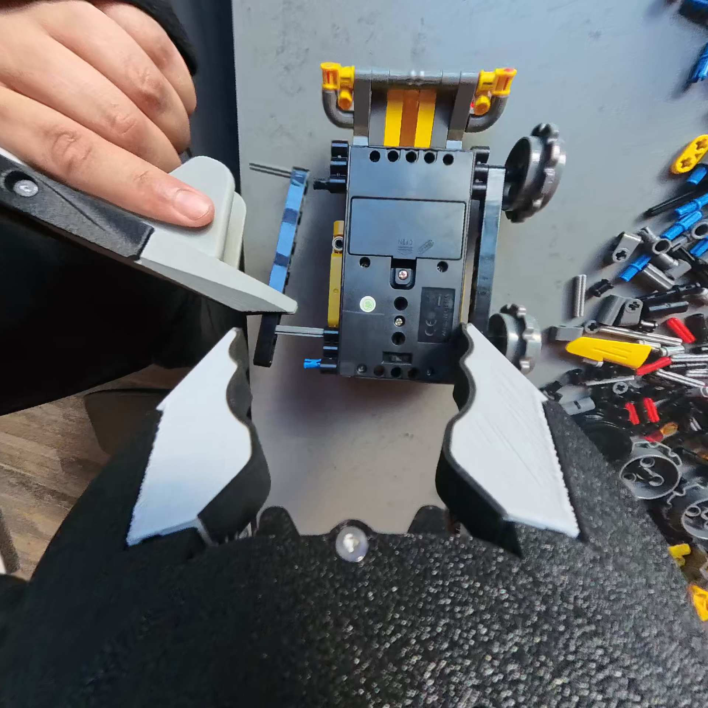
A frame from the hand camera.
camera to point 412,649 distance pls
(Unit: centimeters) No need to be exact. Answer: It's about 4 centimeters away.
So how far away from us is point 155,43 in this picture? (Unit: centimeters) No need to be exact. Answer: Close to 13 centimeters.
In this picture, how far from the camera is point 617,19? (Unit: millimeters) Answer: Roughly 135 millimeters from the viewpoint.
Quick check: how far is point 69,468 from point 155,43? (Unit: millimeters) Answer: 2200 millimeters or so.
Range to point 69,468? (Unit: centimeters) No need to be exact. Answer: I'd estimate 160 centimeters.
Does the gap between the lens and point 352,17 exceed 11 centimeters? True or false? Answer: true
